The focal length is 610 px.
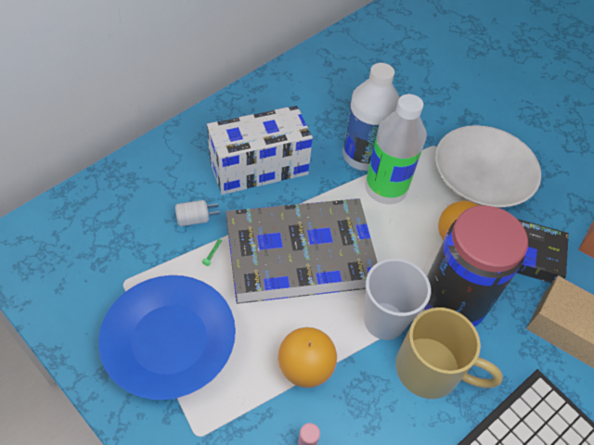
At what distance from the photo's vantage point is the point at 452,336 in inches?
27.85

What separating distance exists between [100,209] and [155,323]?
0.193 m

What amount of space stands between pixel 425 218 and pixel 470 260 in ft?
0.704

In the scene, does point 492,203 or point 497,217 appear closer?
point 497,217

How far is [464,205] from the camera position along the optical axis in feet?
2.573

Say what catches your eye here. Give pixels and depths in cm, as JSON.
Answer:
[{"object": "bottle", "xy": [396, 152], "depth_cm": 76.5}, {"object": "box", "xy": [259, 148], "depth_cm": 79.6}, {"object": "plate", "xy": [167, 336], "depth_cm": 71.6}, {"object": "jar", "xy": [476, 261], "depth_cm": 62.8}]

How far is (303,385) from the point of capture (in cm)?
66.4

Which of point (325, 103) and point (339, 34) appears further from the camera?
point (339, 34)

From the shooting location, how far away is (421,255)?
2.647ft

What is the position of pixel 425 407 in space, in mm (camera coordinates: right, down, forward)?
(146, 210, 693)

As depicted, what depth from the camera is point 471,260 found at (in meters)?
0.631

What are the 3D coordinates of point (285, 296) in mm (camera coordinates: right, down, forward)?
(-14, 91, 757)

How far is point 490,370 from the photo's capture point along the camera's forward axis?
651mm

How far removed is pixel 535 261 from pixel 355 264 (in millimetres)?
235

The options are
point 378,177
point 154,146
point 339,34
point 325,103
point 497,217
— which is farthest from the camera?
point 339,34

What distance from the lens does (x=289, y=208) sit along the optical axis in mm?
804

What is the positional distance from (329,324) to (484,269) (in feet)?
0.668

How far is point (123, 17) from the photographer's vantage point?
88.4 cm
